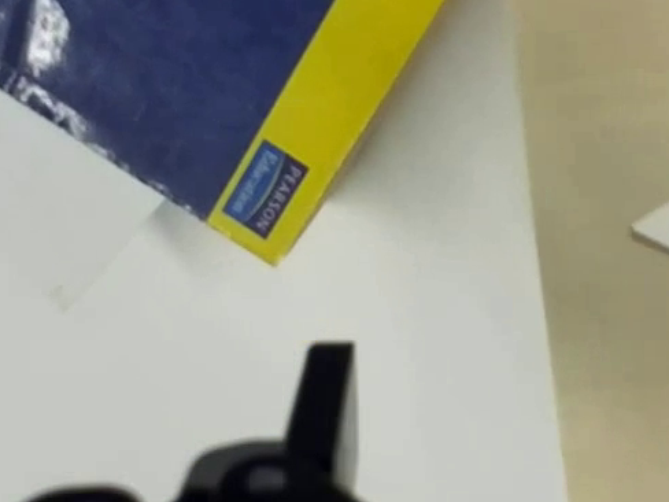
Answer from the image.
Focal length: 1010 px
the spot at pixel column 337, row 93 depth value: 27.6 cm.
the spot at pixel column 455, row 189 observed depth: 31.8 cm.
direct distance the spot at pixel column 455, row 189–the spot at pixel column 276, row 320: 8.4 cm.
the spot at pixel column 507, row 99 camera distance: 30.1 cm.
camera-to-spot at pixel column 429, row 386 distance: 35.0 cm.
